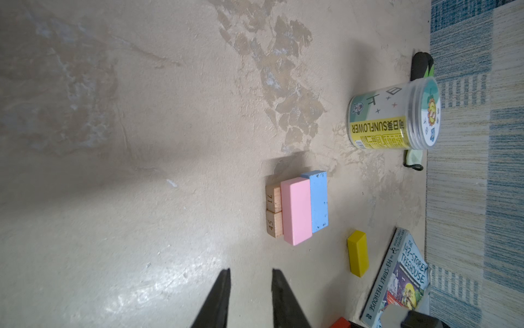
**Would the book need a longer hook than the pink block at pixel column 295, row 192 to pull it in to the camera?**
yes

**Which direction should a lid resting on the book be shifted in the image to cover the pink block at pixel column 295, row 192 instead, left or right?**
left

**For an arm entering from the left edge of the camera's view, which of the book or the pink block at pixel column 295, row 192 is first in line?**
the pink block

**If a photographer sorted just the book and the light blue block at pixel column 317, row 176 into near and far layers, would the book go in the background or the foreground?**
the background

